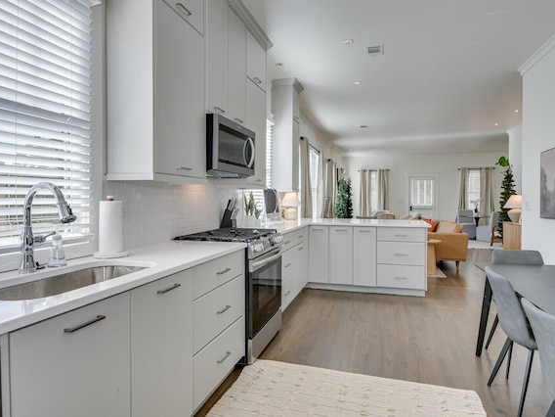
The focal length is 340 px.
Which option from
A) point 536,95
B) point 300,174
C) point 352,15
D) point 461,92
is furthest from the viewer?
point 300,174

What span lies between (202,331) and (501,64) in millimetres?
4576

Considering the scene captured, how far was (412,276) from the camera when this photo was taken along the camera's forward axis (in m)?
4.07

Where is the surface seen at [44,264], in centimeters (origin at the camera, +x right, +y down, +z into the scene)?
(-104, 25, 152)

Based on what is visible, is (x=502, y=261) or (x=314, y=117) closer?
(x=502, y=261)

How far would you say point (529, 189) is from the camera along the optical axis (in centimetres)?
429

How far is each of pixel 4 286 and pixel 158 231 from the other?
1.14 meters

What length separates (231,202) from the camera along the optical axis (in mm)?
3411

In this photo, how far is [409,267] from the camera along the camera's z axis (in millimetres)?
4077

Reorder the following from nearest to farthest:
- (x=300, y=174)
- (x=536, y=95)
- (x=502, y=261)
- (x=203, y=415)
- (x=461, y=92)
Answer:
(x=203, y=415) < (x=502, y=261) < (x=536, y=95) < (x=461, y=92) < (x=300, y=174)

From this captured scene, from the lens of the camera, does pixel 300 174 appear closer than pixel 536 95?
No

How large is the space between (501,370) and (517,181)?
22.3 ft

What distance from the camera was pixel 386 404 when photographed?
6.38 ft

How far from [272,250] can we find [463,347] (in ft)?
5.74

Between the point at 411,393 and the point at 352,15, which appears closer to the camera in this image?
the point at 411,393

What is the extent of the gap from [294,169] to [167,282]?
3571 mm

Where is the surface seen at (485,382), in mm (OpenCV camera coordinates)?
(1364, 1138, 2183)

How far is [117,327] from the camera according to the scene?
1.23 meters

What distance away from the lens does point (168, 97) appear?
6.49 feet

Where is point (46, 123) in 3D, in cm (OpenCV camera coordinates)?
(-111, -41, 164)

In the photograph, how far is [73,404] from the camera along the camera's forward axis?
1050mm

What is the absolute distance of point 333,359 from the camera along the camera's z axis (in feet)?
8.22

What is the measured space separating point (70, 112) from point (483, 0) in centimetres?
320
